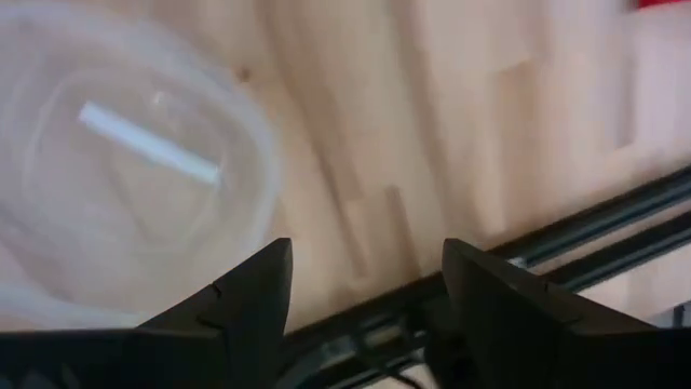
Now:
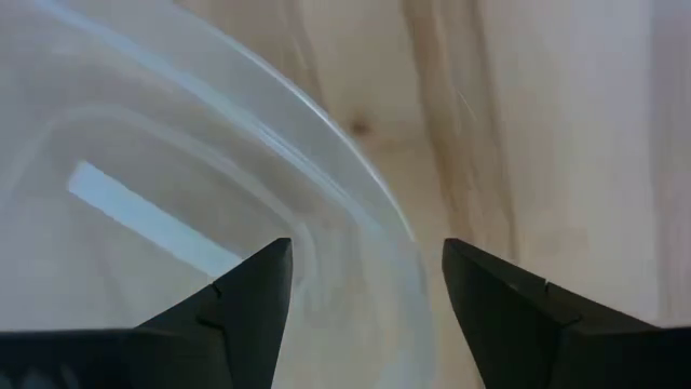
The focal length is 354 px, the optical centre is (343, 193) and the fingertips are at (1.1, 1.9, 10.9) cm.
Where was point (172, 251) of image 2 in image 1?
[158, 161]
